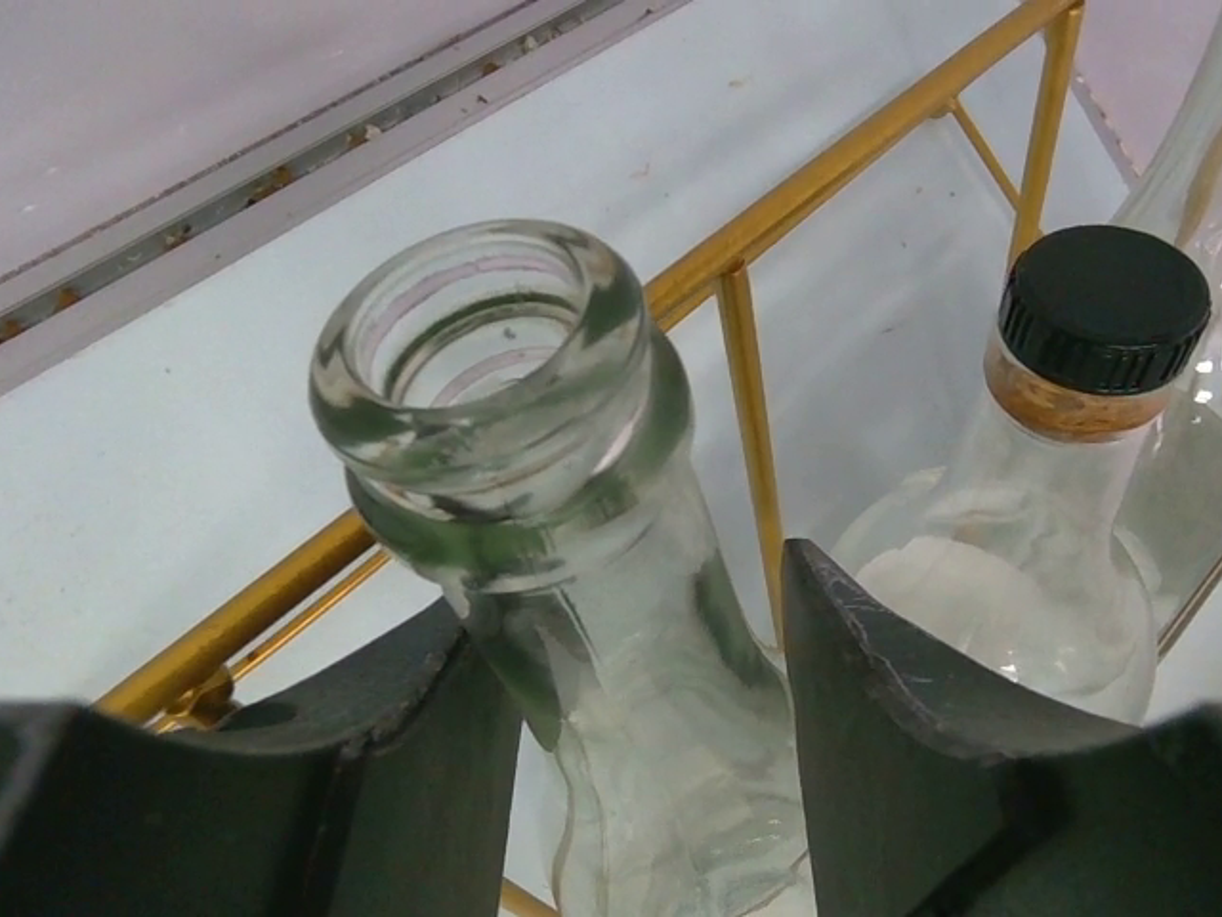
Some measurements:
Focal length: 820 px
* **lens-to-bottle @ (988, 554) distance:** 6.5 inches.
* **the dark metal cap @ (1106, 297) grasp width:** 1.1 inches.
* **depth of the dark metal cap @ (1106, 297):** 4.6 inches.
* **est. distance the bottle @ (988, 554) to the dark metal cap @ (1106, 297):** 2.5 inches.
